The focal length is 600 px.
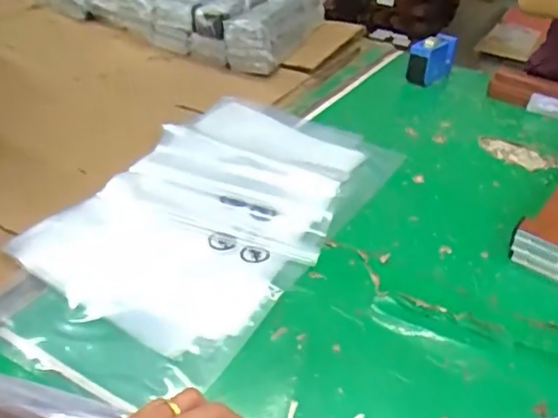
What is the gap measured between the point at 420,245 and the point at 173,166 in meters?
0.337

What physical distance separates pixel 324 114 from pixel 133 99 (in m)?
0.310

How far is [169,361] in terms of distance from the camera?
0.556 metres

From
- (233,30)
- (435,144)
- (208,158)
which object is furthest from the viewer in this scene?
(233,30)

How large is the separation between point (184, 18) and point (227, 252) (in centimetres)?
57.7

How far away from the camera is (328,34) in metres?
1.205

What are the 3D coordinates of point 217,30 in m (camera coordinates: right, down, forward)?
(-0.110, -0.320, 1.067)

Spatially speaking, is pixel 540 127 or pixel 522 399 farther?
pixel 540 127

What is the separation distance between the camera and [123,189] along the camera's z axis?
74.4 cm

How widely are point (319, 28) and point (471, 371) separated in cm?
83.4

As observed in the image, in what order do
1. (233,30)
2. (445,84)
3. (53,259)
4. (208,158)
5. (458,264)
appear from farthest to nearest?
(445,84)
(233,30)
(208,158)
(458,264)
(53,259)

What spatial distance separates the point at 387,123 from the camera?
98.8 cm

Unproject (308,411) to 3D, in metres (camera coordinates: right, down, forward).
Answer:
(0.027, 0.182, 0.534)

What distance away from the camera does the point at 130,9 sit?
112.9cm

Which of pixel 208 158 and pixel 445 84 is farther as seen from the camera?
pixel 445 84

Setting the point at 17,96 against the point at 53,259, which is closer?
the point at 53,259

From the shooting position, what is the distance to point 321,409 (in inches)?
21.15

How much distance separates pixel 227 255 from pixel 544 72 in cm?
79.2

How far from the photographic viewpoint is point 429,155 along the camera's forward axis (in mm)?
914

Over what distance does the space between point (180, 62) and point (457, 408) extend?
2.601 feet

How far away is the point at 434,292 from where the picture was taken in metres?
0.671

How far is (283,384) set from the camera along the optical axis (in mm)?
549

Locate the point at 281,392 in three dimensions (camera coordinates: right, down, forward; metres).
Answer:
(0.002, 0.167, 0.543)
